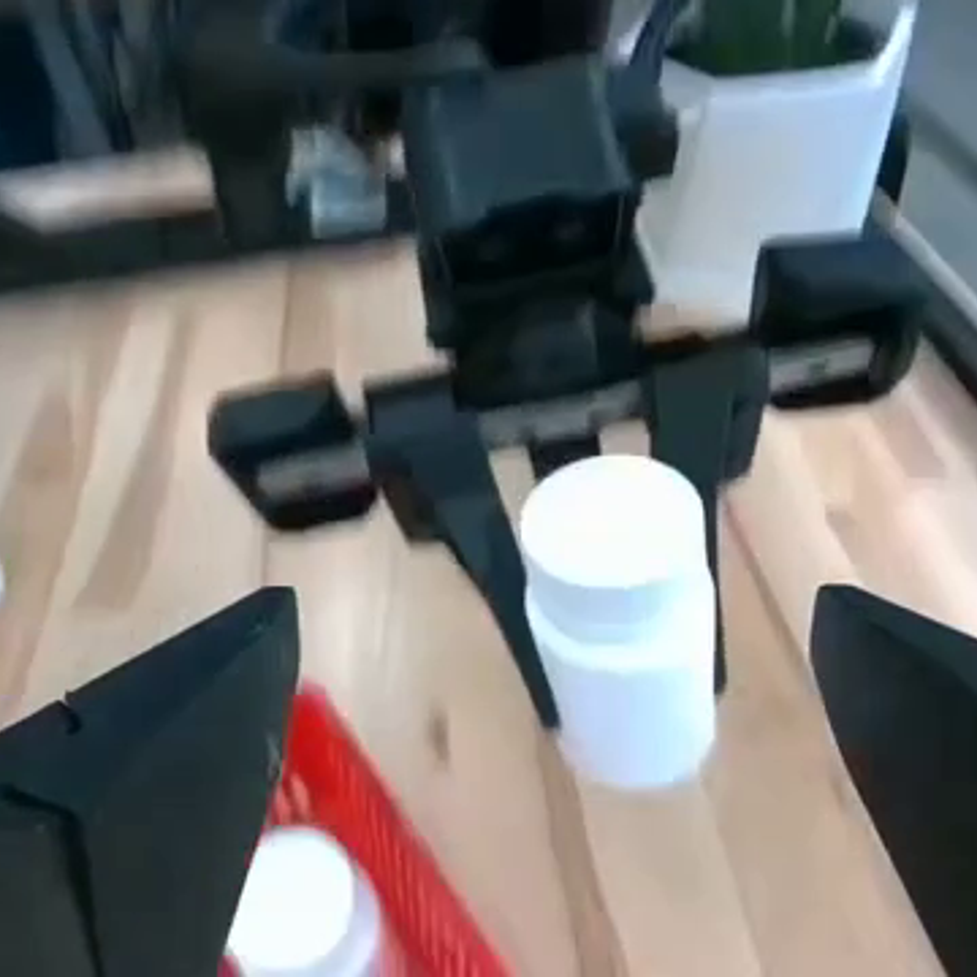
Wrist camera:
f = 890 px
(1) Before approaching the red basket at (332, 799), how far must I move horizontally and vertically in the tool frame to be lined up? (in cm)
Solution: 6.6 cm left / 15.0 cm down
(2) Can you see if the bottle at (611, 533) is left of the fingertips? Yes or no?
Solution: No
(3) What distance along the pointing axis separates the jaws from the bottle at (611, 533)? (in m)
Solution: About 0.056 m
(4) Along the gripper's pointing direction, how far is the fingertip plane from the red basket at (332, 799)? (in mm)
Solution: About 149 mm
